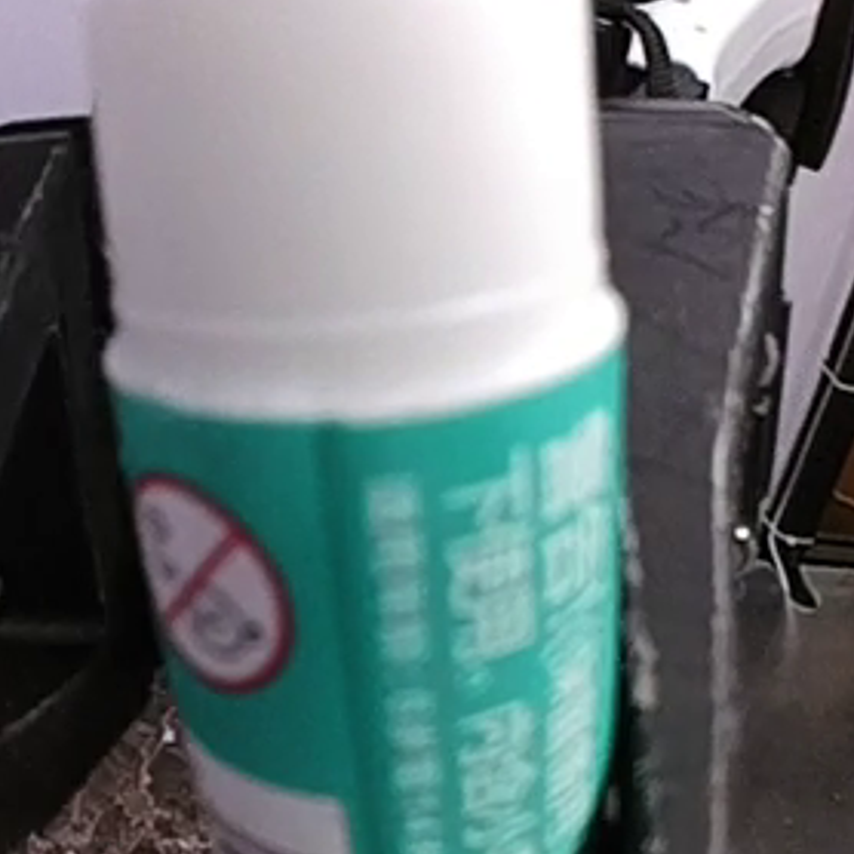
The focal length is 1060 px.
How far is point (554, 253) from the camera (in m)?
0.046
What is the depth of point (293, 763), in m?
0.051
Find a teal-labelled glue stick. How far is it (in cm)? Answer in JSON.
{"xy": [364, 354], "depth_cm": 4.4}
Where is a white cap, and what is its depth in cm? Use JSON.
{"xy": [345, 75], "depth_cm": 3.5}
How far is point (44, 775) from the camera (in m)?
0.090
